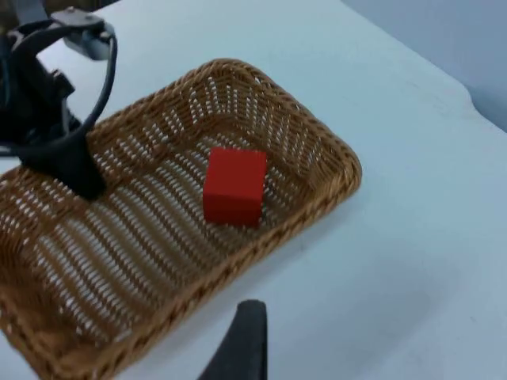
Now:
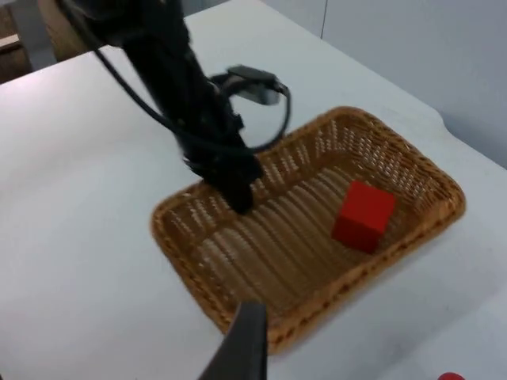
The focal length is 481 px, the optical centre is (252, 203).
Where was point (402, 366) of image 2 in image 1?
out of view
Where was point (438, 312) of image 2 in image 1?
[463, 323]
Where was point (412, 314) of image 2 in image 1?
[435, 326]
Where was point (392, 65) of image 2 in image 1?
[416, 31]
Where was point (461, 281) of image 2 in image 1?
[488, 287]
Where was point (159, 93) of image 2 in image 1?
moved
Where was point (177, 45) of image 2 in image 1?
moved
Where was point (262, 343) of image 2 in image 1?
on the gripper
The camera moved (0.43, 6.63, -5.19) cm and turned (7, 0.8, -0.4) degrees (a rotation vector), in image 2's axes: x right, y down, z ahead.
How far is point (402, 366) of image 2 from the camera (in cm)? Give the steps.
Same point in image 1: out of view, so can't triangulate
Depth ≈ 49.9 cm
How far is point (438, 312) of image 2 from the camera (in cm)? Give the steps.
Same point in image 1: (463, 323)
Lens distortion: small
Corrected for the turn = (463, 323) rotated by (-7, -0.8, 0.4) degrees = (462, 388)
Disparity in y = 388 - 312 = 76 px
Pixels from centre = 388 - 203 = 185 px
Depth = (focal length · move down - pixels from centre · move ahead) / disparity = (481 · 6.63 - 185 · (-5.19)) / 76 = (3189.03 - (-960.15)) / 76 = 4149.18 / 76 = 54.6 cm
